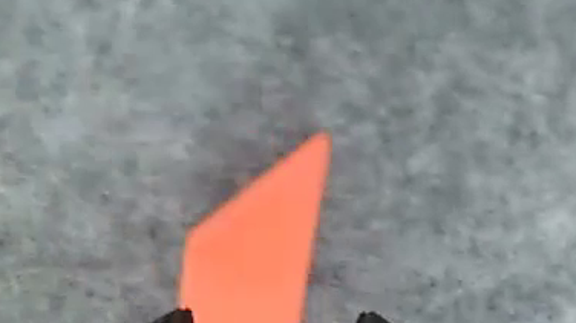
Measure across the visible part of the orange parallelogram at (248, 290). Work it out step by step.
True span ≈ 2.8 cm
Edge pixels: (180, 279), (304, 300)
Span in the image = √((304 - 180)² + (300 - 279)²) = 126 px
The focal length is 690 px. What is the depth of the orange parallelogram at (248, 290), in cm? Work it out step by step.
Depth = focal length · true span / span in the image = 690 · 2.8 / 126 = 15.3 cm
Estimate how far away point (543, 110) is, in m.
0.151
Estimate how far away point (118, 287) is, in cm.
15.2
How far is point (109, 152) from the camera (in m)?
0.145
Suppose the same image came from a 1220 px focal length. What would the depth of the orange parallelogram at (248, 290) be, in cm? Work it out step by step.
Depth = focal length · true span / span in the image = 1220 · 2.8 / 126 = 27.1 cm
